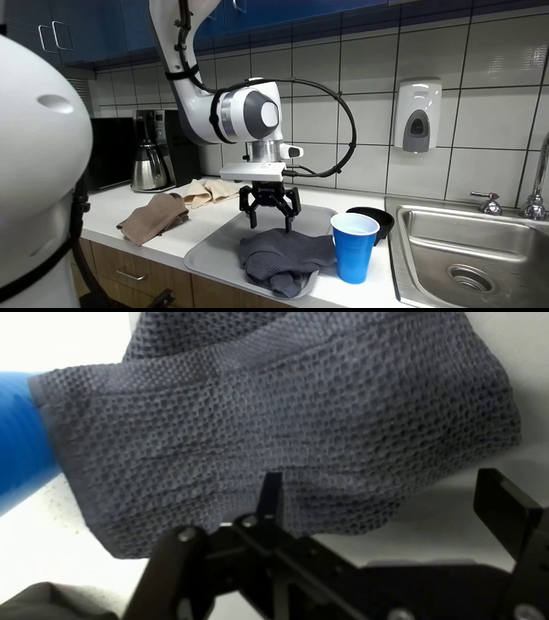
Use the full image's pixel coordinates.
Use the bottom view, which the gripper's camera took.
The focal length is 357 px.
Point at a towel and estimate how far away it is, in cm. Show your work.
Location: (309, 419)
Endpoints: (46, 427), (506, 375)
Size in the image = √((506 − 46)² + (427 − 375)²) = 463 px
Actual size ≈ 22.1 cm
Distance = focal length × actual size / size in the image = 357 × 22.1 / 463 = 17.0 cm
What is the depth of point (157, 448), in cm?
18.8
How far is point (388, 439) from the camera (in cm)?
15.2
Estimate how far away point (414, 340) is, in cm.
14.7
